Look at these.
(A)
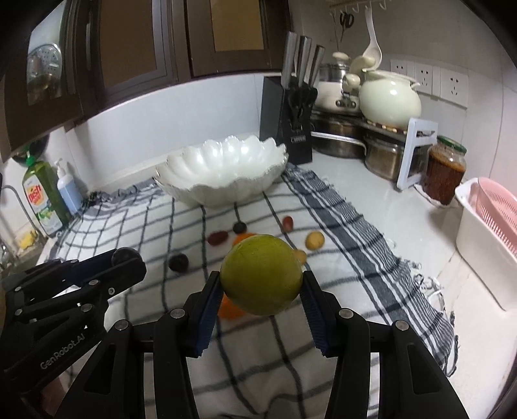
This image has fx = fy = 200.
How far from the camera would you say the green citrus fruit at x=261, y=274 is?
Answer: 0.097 metres
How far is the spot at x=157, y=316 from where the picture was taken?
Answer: 0.195 metres
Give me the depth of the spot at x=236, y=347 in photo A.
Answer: 0.168 metres
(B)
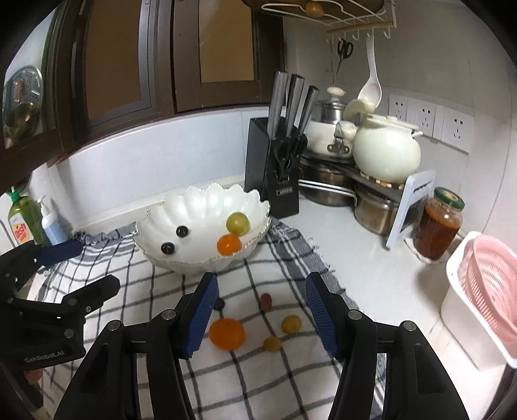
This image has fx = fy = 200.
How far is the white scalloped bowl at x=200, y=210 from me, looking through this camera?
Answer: 0.486 metres
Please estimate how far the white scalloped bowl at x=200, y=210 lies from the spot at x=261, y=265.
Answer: 0.227 metres
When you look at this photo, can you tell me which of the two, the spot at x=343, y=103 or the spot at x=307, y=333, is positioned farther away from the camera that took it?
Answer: The spot at x=343, y=103
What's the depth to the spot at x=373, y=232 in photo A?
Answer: 0.270 metres
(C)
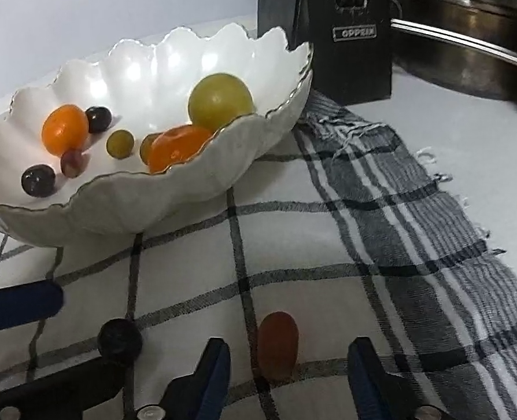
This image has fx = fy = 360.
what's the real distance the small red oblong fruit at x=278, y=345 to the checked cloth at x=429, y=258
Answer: 0.093 metres
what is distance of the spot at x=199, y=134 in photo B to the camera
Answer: 0.469 metres
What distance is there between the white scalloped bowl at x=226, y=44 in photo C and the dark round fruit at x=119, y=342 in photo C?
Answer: 0.281 metres
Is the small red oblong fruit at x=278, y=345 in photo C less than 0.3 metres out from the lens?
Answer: Yep
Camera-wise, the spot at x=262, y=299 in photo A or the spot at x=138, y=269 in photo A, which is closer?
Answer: The spot at x=262, y=299 in photo A
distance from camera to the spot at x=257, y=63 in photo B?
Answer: 0.479 metres
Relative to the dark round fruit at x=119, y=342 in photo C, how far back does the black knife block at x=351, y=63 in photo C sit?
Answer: 0.144 metres
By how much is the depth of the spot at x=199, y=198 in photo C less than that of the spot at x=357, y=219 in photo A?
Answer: 0.110 metres
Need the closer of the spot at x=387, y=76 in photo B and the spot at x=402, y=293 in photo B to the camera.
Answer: The spot at x=402, y=293 in photo B
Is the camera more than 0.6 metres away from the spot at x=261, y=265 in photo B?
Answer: Nope
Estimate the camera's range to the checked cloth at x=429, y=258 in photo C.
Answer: 0.170 metres
